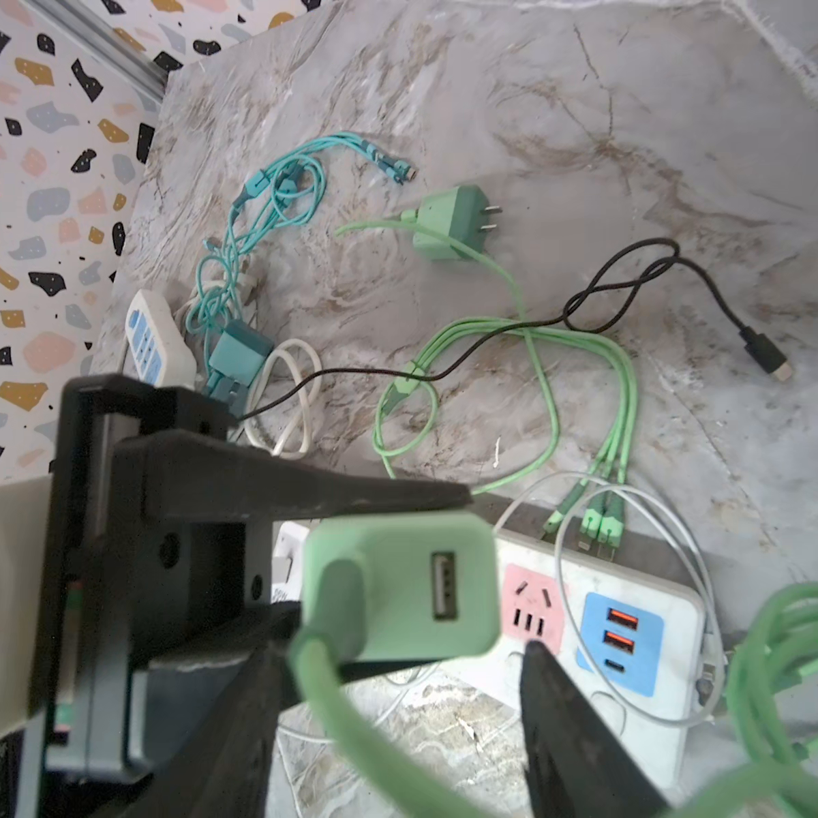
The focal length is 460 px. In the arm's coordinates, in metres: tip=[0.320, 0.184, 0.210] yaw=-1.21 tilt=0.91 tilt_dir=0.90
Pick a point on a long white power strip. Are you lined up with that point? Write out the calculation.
Long white power strip: pixel (639, 615)
Going straight down, the gripper lands at: (582, 601)
Gap right in the image ≈ 0.024 m
Gap up in the image ≈ -0.004 m
Image right, in the arm's axes = (cos(yaw), sin(yaw)) = (cos(-1.21), sin(-1.21)) = (0.353, -0.936)
Image up, in the arm's axes = (-sin(yaw), cos(yaw)) = (0.936, 0.353)
Move = gap right × image right + gap up × image up = 0.024 × (0.353, -0.936) + (-0.004) × (0.936, 0.353) = (0.005, -0.024) m
Target = tip + move = (0.320, 0.184) + (0.005, -0.024) = (0.325, 0.160) m
Length of the move = √(0.005² + (-0.024)²) = 0.025 m
Lined up (within 0.02 m)? 0.025 ≥ 0.02, so no
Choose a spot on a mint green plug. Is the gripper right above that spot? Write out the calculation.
Mint green plug: pixel (452, 211)
Going straight down, the gripper lands at: (582, 601)
Gap right in the image ≈ -0.061 m
Gap up in the image ≈ 0.232 m
Image right, in the arm's axes = (cos(yaw), sin(yaw)) = (cos(-1.21), sin(-1.21)) = (0.353, -0.936)
Image up, in the arm's axes = (-sin(yaw), cos(yaw)) = (0.936, 0.353)
Move = gap right × image right + gap up × image up = -0.061 × (0.353, -0.936) + 0.232 × (0.936, 0.353) = (0.196, 0.139) m
Target = tip + move = (0.320, 0.184) + (0.196, 0.139) = (0.516, 0.323) m
Length of the move = √(0.196² + 0.139²) = 0.240 m
Lined up (within 0.02 m)? 0.240 ≥ 0.02, so no
